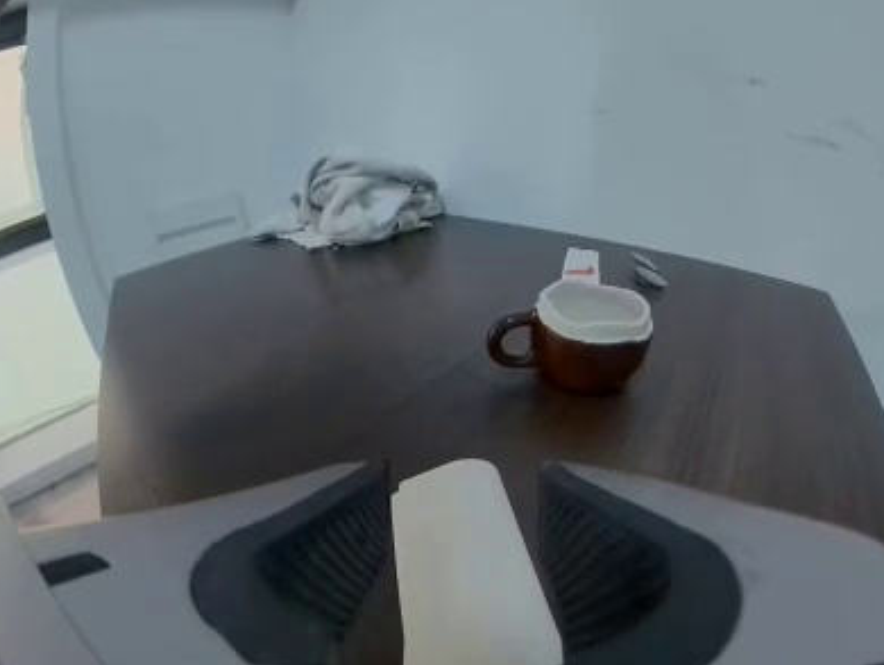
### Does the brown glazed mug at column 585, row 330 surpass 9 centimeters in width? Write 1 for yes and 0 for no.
1

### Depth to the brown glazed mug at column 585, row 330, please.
10.1 inches

